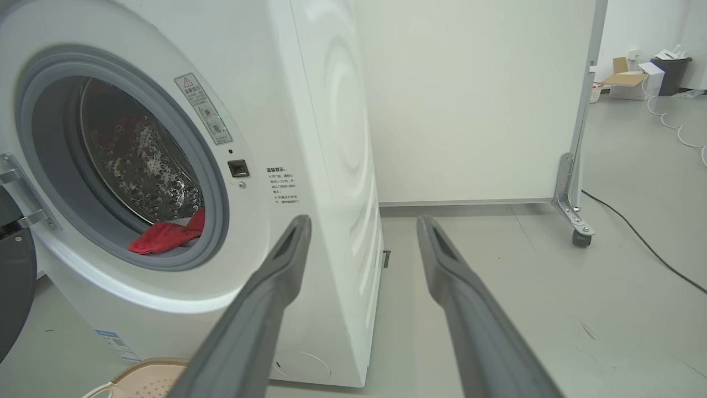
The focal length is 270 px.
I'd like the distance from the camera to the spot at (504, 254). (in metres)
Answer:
Looks like 0.803 m.
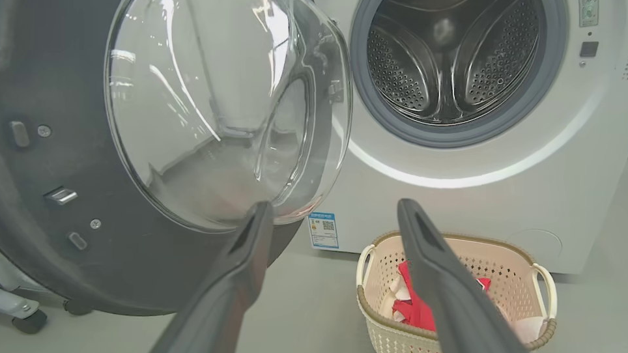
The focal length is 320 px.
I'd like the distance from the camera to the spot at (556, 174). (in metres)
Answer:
Looks like 0.533 m.
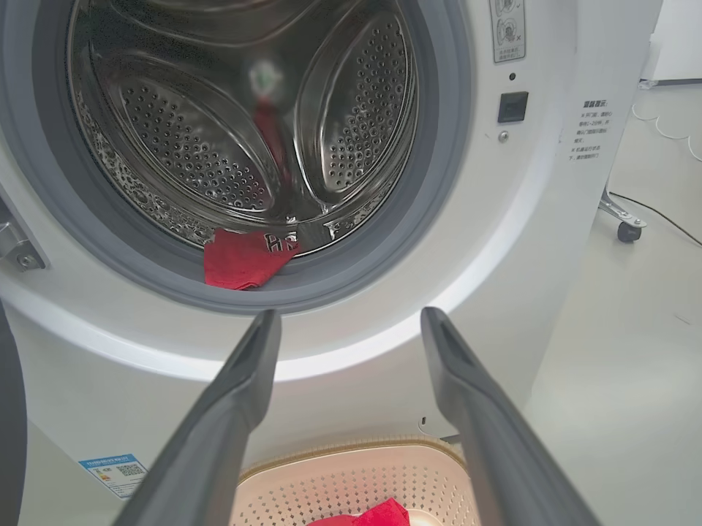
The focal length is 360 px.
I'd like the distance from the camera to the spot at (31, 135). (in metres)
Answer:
Looks like 0.228 m.
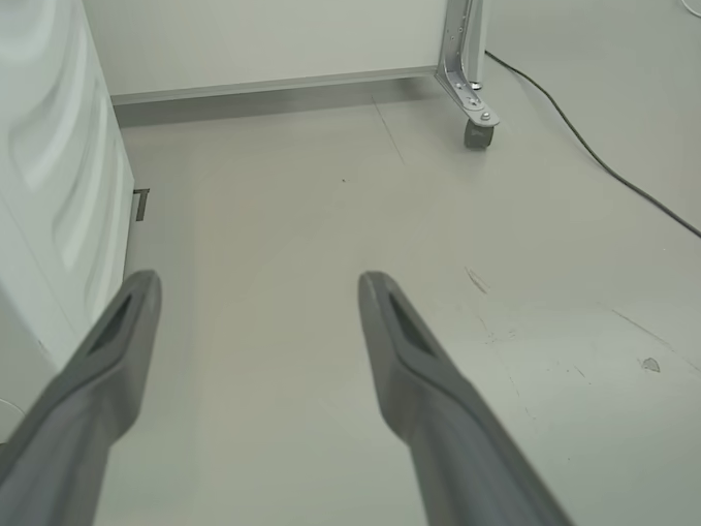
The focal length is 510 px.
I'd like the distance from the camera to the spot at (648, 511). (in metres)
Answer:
Looks like 0.512 m.
